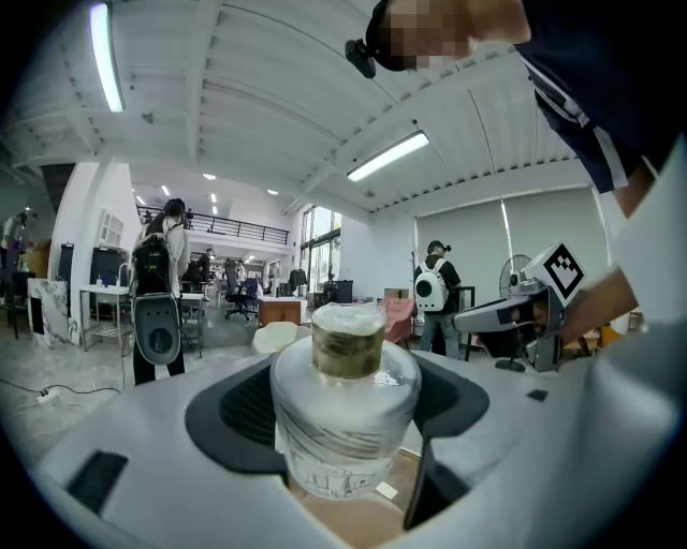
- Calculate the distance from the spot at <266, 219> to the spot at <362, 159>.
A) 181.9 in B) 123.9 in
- A
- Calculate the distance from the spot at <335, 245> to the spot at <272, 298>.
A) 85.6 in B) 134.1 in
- B
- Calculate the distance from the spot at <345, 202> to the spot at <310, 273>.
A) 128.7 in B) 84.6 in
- A
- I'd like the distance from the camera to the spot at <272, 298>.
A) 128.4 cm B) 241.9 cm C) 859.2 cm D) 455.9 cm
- B
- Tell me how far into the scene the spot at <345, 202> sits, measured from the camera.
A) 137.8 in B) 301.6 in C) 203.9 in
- A
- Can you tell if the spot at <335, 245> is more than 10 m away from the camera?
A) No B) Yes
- A
